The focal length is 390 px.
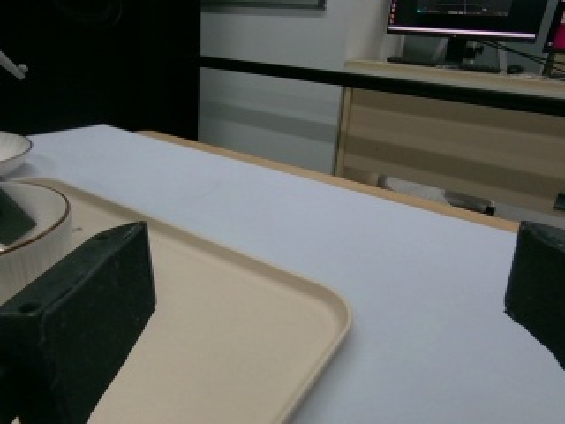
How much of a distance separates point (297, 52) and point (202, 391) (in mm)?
1419

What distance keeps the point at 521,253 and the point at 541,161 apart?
1340 mm

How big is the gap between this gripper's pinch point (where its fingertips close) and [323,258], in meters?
0.214

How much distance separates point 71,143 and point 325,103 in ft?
3.483

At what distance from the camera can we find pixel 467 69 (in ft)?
4.673

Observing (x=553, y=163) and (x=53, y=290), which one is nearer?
(x=53, y=290)

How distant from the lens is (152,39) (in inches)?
48.93

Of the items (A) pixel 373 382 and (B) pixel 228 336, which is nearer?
(A) pixel 373 382

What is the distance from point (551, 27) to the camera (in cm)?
126.0

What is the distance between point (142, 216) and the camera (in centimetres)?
34.9

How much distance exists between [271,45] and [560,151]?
1.062 meters

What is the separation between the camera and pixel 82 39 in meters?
1.047

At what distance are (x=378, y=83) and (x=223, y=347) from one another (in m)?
1.010

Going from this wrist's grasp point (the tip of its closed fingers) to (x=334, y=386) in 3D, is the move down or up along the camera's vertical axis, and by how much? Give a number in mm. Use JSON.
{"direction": "down", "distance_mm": 85}

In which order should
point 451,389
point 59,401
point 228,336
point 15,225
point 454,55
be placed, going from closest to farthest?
point 59,401 → point 451,389 → point 228,336 → point 15,225 → point 454,55

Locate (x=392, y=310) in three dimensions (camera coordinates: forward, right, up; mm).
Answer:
(264, 77, -68)

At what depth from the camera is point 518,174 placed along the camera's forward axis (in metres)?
1.222

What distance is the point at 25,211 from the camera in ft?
0.851

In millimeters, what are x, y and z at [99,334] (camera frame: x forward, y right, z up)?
(73, -34, -23)

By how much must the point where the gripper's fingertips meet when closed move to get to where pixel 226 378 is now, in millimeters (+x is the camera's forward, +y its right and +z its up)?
(89, -42, -81)

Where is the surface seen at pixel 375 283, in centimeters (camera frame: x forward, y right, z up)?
(29.3, 7.2, -5.5)

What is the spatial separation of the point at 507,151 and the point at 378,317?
3.939 ft

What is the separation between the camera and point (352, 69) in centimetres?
133.7

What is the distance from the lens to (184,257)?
0.309 metres

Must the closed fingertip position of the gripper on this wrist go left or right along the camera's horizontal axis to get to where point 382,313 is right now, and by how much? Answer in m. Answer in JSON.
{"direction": "right", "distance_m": 0.056}

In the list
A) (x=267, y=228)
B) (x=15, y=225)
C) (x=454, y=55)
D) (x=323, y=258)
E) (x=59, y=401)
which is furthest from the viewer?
(x=454, y=55)
